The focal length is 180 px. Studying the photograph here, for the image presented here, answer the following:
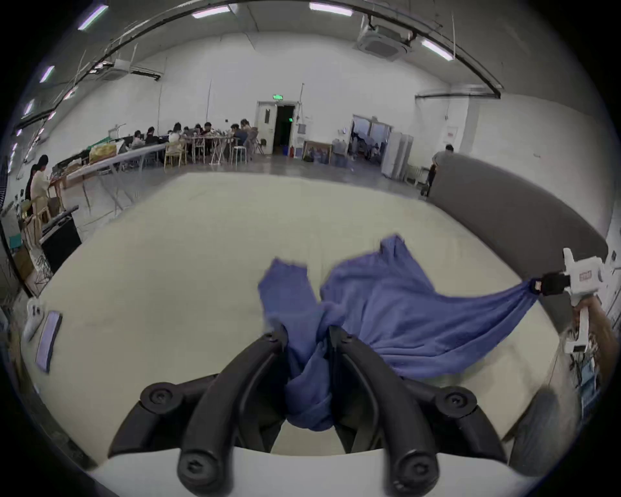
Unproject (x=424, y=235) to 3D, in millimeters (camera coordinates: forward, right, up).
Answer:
(705, 496, 61)

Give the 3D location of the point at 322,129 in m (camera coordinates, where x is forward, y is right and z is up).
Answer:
(5.861, 0.439, 4.444)

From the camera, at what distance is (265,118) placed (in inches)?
216.98

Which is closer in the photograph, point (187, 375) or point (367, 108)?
point (187, 375)

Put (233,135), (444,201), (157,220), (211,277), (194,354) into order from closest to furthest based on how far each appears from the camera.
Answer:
1. (194,354)
2. (211,277)
3. (157,220)
4. (444,201)
5. (233,135)

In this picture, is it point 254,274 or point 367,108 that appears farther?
point 367,108

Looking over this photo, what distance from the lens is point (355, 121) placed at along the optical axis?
596.9 cm

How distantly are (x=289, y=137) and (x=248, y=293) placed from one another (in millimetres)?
7440

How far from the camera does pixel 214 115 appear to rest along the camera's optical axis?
16.620 ft

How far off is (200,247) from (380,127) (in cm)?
819.1

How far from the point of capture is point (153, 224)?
1.533ft

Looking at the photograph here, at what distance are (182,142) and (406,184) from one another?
7245 millimetres

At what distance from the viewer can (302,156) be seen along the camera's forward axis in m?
6.103

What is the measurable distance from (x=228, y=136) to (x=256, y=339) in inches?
207.40

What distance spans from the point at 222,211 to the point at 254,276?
36.2 cm

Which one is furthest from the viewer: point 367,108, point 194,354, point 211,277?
point 367,108

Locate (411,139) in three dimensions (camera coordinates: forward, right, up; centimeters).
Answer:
(515.9, 361.4, 393.7)

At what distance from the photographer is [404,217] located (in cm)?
85.8

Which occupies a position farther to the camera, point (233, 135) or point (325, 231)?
point (233, 135)

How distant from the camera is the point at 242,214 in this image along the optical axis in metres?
0.599

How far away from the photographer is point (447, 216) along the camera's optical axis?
43.86 inches

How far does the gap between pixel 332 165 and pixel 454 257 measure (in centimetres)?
619.4

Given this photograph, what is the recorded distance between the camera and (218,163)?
4049 millimetres
